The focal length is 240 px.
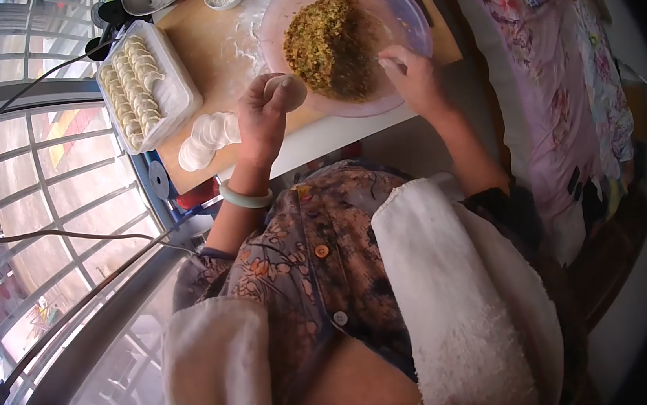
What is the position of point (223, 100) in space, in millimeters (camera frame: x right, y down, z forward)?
(-213, -217, 453)

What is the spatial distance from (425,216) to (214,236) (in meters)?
0.271

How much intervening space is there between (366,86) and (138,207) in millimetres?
2055

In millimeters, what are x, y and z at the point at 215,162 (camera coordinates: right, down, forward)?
(-240, -87, 499)

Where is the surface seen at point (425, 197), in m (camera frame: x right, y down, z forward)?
(0.076, -0.003, 0.167)

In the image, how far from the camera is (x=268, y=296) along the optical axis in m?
0.197

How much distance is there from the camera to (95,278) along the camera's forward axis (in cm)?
172.5

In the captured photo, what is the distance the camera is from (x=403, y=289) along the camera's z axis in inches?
5.56

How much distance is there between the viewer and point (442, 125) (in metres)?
0.288

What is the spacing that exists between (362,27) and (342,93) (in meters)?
0.169

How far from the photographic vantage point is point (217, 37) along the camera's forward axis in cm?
40.1

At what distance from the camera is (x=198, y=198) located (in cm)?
59.4

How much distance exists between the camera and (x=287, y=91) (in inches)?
11.59

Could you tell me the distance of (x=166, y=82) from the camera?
1.242ft

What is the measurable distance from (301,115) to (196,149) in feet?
0.798

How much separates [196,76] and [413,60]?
0.451 metres

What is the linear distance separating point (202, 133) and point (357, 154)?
87.1 cm

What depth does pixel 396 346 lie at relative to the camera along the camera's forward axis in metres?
0.137

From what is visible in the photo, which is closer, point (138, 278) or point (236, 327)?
point (236, 327)
